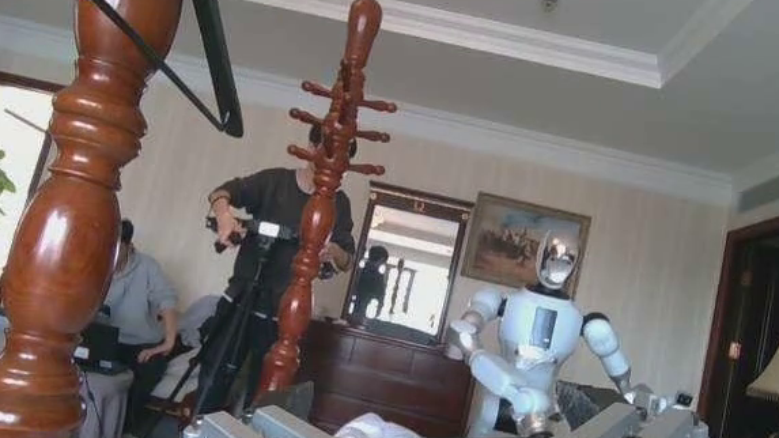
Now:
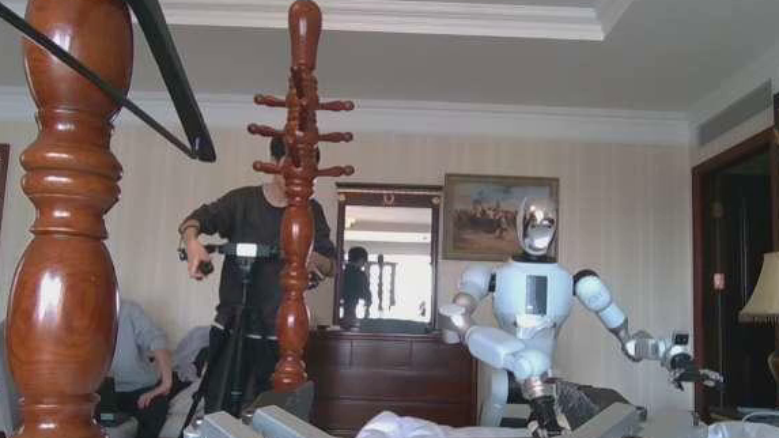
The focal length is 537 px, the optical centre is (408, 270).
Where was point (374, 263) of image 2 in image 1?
[393, 266]
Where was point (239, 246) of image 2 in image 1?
[262, 225]
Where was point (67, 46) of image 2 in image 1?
[116, 2]
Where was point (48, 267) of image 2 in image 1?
[57, 206]
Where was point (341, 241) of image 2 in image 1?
[365, 238]
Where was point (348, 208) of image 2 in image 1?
[378, 208]
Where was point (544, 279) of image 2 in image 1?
[554, 314]
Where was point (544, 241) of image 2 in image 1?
[561, 276]
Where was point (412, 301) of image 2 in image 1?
[424, 311]
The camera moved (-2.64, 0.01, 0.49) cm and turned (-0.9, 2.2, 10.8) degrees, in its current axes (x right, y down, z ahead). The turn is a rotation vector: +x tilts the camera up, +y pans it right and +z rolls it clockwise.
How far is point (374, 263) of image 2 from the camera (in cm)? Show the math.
Same point in image 1: (393, 266)
Lens distortion: small
Corrected for the turn = (393, 266) rotated by (0.9, -2.2, -10.8) degrees = (371, 262)
Shift in x = 371 − 374 = -3 px, too small to triangulate
Depth by eye ≈ 371.9 cm
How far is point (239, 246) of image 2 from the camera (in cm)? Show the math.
Same point in image 1: (262, 225)
Lens distortion: small
Corrected for the turn = (262, 225) rotated by (0.9, -2.2, -10.8) degrees = (233, 246)
Shift in x = 233 − 239 = -6 px, too small to triangulate
Depth by eye ≈ 213.5 cm
